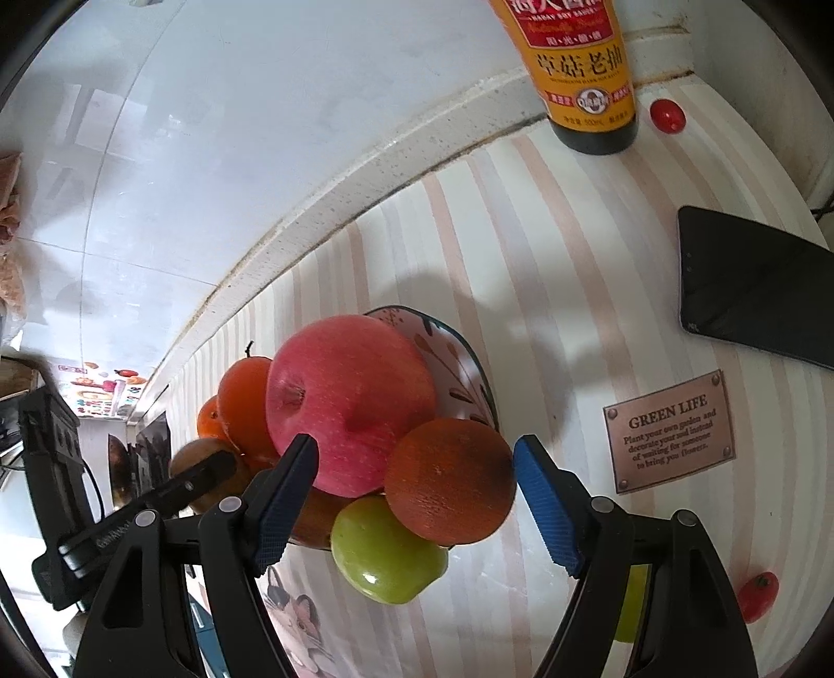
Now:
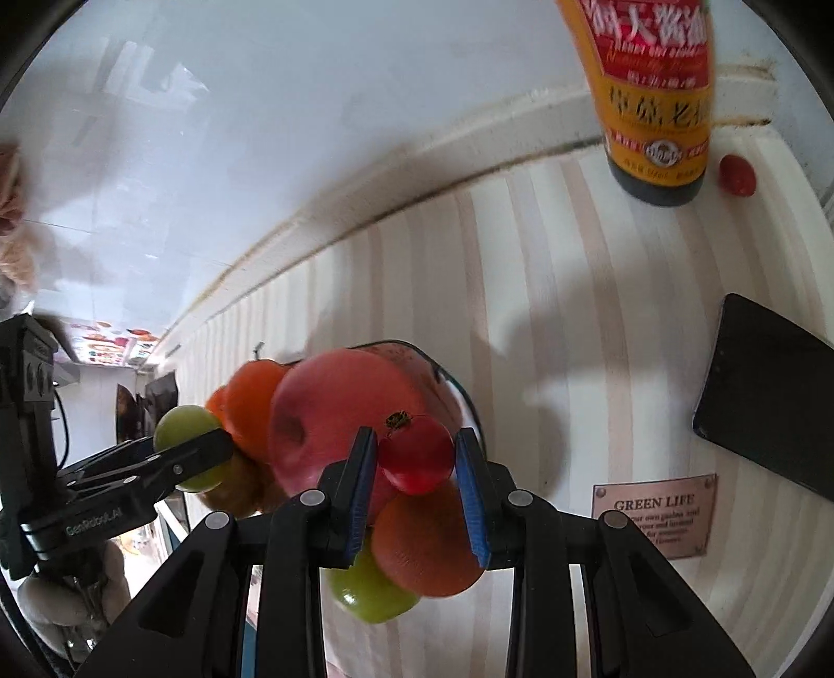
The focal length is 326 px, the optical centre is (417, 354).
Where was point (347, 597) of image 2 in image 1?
[365, 575]
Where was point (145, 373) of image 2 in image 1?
[135, 423]
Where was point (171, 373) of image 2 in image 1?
[161, 417]
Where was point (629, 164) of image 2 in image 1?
[568, 120]
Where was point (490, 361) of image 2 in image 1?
[477, 313]
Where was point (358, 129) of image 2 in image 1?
[333, 130]
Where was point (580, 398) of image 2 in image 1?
[569, 326]
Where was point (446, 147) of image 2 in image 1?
[412, 139]
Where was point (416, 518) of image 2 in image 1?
[429, 443]
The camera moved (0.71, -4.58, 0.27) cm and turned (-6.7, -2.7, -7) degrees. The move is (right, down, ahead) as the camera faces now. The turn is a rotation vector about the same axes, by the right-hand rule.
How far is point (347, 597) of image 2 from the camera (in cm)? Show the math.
Same point in image 1: (365, 575)
Lens distortion: too large to triangulate
Estimated depth ≈ 13.2 cm
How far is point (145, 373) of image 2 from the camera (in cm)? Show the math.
Same point in image 1: (135, 423)
Lens distortion: too large to triangulate
Estimated depth ≈ 94.3 cm
